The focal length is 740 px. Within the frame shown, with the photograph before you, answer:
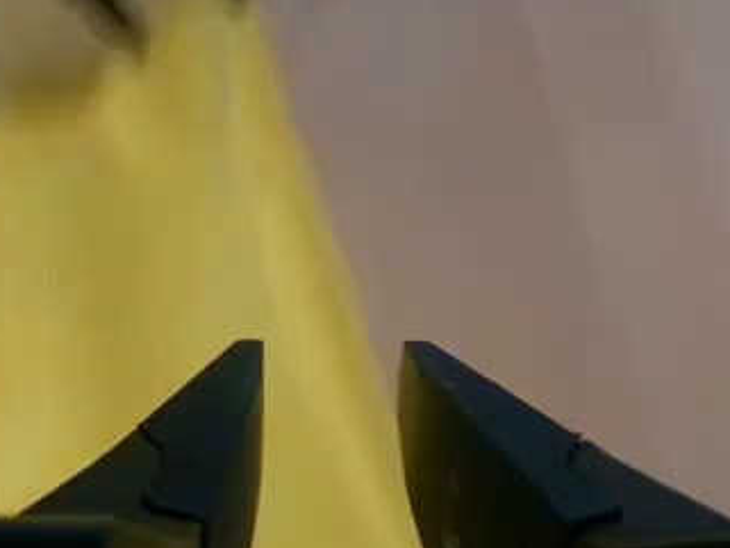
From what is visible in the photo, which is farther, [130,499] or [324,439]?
[324,439]

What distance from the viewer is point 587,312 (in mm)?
247

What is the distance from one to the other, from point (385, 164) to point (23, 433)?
0.144 m

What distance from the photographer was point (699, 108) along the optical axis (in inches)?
11.08

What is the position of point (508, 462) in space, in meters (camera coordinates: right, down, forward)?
(0.013, 0.017, 0.070)

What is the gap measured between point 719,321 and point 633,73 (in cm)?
9.5

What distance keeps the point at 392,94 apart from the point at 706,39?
0.406ft

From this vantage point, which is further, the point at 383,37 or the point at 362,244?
the point at 383,37

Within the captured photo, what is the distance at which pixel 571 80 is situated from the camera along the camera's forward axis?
0.278 meters

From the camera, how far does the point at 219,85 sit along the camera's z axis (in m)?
0.254

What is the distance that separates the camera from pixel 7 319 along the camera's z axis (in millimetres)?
215

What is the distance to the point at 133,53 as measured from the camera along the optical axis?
0.253 metres

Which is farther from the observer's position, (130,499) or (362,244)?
(362,244)

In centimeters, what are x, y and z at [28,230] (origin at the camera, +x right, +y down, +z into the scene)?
(-10.9, -1.4, 22.6)

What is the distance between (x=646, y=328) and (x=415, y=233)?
0.079 metres

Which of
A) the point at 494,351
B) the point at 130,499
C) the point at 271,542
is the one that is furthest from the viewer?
the point at 494,351

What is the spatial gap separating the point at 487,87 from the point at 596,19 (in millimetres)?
56

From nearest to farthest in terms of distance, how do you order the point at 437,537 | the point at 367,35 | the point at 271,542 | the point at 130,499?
the point at 130,499 → the point at 437,537 → the point at 271,542 → the point at 367,35

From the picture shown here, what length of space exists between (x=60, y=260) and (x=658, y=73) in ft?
0.735

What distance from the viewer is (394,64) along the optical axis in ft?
0.892

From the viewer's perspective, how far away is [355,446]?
0.221 m

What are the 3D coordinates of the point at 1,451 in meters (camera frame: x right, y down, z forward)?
(-0.105, 0.052, 0.202)

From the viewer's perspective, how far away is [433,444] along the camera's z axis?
8.8 centimetres
